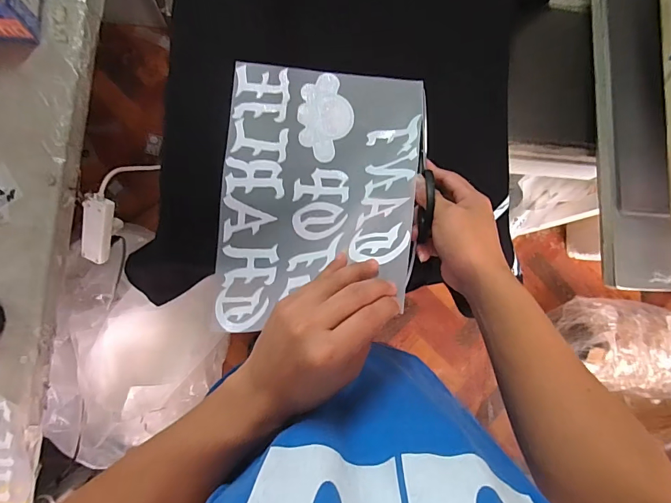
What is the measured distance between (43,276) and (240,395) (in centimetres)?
40.9

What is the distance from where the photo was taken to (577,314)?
1.257 m

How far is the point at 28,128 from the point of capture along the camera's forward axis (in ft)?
1.776

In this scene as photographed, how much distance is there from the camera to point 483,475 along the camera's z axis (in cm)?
23.3

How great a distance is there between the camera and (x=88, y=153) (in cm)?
125.6

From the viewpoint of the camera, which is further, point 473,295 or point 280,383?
point 473,295

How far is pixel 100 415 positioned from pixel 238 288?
690 mm

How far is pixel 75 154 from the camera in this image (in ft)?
1.866

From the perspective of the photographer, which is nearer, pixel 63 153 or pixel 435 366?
pixel 63 153

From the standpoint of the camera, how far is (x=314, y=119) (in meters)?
0.454

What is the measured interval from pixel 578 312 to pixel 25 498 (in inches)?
55.28

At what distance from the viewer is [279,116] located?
45.0cm

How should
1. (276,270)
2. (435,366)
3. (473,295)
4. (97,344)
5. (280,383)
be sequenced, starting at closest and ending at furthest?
(280,383)
(473,295)
(276,270)
(97,344)
(435,366)

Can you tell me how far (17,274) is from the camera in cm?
52.6

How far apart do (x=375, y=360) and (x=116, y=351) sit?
73.0 cm

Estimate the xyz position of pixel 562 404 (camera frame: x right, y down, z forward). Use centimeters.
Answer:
(18.0, 12.1, 31.1)

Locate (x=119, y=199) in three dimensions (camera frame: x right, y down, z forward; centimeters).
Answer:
(-68.5, -16.6, 124.4)

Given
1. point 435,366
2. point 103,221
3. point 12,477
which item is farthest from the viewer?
point 435,366

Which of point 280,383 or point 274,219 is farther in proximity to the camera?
point 274,219

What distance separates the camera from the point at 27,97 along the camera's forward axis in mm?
547

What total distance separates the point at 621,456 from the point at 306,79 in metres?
0.460

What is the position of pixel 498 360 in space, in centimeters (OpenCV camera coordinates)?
(14.5, 9.7, 34.9)

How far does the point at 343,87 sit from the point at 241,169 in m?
0.156
